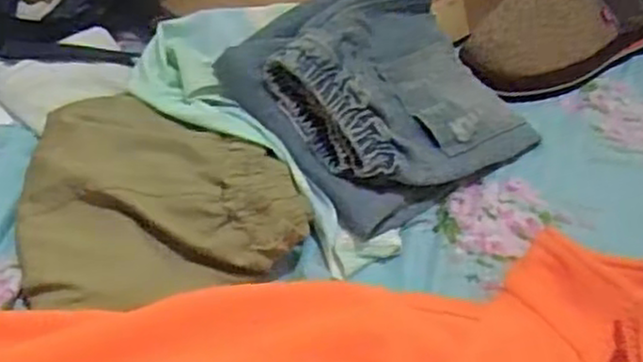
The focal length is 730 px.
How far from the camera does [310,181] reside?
56.1cm

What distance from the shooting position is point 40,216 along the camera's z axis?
1.631 ft

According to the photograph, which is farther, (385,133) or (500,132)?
(500,132)

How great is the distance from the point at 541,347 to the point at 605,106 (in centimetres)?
35.4

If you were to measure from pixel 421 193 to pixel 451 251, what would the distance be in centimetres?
5.4

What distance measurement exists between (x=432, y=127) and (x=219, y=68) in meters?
0.188

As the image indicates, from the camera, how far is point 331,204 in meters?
0.555

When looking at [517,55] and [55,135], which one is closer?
[55,135]

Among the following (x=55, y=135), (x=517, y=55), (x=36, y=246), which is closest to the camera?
(x=36, y=246)

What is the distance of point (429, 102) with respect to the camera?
648 mm

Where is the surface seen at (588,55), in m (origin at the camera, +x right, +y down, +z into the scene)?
(0.281, -0.133, 0.761)

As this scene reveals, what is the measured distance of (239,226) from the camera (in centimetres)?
51.1

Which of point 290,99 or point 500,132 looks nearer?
point 290,99

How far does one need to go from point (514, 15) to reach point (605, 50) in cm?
11.4

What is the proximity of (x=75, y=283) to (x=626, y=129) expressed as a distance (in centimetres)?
53.8

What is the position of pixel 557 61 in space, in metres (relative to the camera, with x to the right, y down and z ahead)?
(0.247, -0.125, 0.755)

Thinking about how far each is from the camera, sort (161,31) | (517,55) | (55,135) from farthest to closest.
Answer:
1. (517,55)
2. (161,31)
3. (55,135)

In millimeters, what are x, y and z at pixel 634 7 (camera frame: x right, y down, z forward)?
(336, -187, 774)

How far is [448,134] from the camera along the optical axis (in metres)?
0.625

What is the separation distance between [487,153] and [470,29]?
187 millimetres

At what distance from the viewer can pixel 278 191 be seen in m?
0.530

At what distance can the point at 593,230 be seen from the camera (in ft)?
1.959

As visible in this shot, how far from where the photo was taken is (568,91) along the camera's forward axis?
76.3 cm
